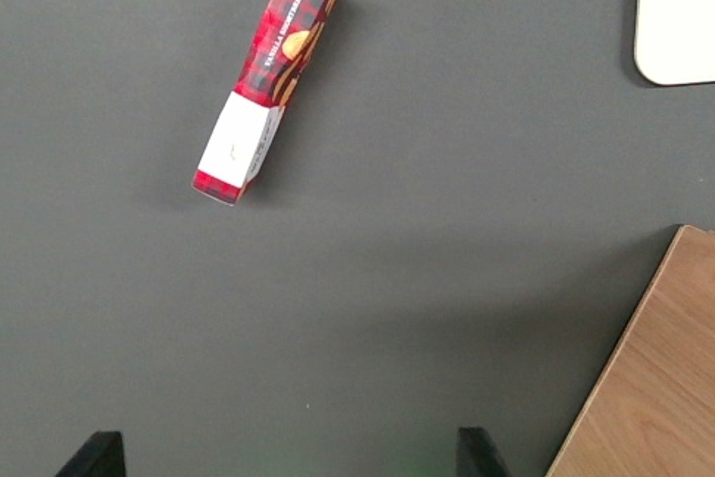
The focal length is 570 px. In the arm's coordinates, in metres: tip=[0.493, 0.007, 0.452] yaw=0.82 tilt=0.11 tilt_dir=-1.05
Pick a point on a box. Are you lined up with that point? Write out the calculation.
Box: pixel (293, 18)
Where the gripper would land: (328, 184)
Offset right in the image ≈ -0.025 m
Offset up in the image ≈ 0.152 m
Image right, in the arm's axes = (cos(yaw), sin(yaw)) = (cos(0.82), sin(0.82)) = (0.682, 0.731)
Image up, in the arm's axes = (-sin(yaw), cos(yaw)) = (-0.731, 0.682)
Move = offset right * image right + offset up * image up = -0.025 * (0.682, 0.731) + 0.152 * (-0.731, 0.682) = (-0.128, 0.085) m
New position = tip + move = (0.493, 0.007) + (-0.128, 0.085) = (0.365, 0.092) m
Length of the move = sqrt((-0.128)^2 + 0.085^2) = 0.154 m
Lined up (within 0.02 m)? 0.154 >= 0.02, so no
